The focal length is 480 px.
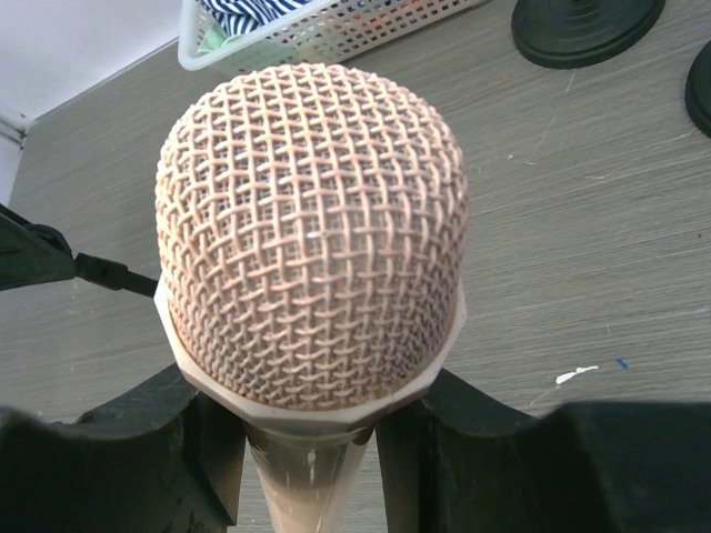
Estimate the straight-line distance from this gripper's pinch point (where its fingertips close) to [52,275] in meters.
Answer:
0.235

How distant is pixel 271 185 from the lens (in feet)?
0.202

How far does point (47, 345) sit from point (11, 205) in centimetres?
33.5

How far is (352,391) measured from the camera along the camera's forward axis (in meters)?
0.071

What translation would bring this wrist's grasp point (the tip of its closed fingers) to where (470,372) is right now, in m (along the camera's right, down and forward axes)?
(0.097, 0.057, 0.207)

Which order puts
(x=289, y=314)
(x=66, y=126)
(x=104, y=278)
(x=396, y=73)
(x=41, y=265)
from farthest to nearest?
(x=66, y=126) → (x=396, y=73) → (x=104, y=278) → (x=41, y=265) → (x=289, y=314)

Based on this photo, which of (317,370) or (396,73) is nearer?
(317,370)

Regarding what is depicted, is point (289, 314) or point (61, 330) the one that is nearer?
point (289, 314)

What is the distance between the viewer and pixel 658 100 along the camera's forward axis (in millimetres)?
364

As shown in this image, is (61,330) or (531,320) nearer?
(531,320)

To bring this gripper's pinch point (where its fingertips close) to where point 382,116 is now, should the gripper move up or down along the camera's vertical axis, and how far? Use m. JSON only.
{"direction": "up", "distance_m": 0.042}

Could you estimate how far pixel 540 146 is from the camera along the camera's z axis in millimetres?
392

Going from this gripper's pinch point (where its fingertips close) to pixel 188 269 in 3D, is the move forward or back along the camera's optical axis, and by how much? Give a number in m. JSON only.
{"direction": "back", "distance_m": 0.083}

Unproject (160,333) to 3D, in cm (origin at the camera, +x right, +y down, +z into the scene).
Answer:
(-21.4, 7.4, 51.2)

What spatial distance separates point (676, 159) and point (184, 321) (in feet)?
1.237

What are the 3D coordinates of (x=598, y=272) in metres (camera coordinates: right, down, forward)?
(0.166, 0.004, 0.341)

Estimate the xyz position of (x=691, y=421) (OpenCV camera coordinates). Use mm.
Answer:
(23, 11, 35)

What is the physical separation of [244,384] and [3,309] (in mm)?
794

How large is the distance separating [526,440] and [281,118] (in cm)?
5.0

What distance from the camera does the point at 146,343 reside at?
0.516 m

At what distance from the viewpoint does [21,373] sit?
603 mm

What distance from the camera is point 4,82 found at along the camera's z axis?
31.42 inches

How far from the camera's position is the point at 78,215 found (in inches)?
26.41

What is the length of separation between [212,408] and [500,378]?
0.295 m

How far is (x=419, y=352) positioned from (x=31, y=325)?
0.723 m

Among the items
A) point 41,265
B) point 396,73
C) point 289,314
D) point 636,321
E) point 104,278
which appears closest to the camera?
point 289,314

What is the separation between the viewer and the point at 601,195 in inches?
14.11
